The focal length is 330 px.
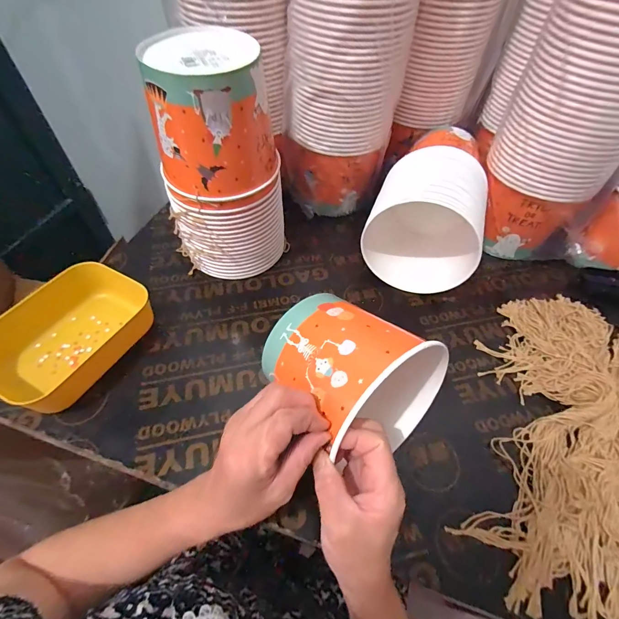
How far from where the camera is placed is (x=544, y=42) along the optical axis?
1.337ft

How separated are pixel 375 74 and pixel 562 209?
34.5 centimetres

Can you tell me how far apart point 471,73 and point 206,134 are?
47.9 centimetres

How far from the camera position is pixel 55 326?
47.5 cm

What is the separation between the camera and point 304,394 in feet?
0.887

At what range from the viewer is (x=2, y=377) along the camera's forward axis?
1.341 feet

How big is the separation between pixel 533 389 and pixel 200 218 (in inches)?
19.85

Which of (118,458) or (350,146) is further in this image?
(350,146)

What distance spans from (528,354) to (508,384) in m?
0.061

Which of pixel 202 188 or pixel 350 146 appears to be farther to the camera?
pixel 350 146

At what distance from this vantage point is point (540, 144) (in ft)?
1.427

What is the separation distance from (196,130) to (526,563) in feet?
1.832

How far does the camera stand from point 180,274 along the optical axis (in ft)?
1.782

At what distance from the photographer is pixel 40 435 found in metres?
0.388

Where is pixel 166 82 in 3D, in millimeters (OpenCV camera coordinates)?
(-144, -229, 332)

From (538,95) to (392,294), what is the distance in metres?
0.314

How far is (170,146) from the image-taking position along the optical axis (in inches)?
15.07

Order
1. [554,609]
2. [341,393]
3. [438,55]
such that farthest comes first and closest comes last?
1. [438,55]
2. [554,609]
3. [341,393]

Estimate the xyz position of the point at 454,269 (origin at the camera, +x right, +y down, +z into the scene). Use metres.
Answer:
(0.213, -0.059, 0.486)

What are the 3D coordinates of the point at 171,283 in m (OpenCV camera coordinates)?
(-0.222, -0.042, 0.532)

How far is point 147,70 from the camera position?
335 mm

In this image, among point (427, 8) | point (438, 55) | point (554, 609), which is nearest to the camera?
point (554, 609)

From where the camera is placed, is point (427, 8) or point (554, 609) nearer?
point (554, 609)
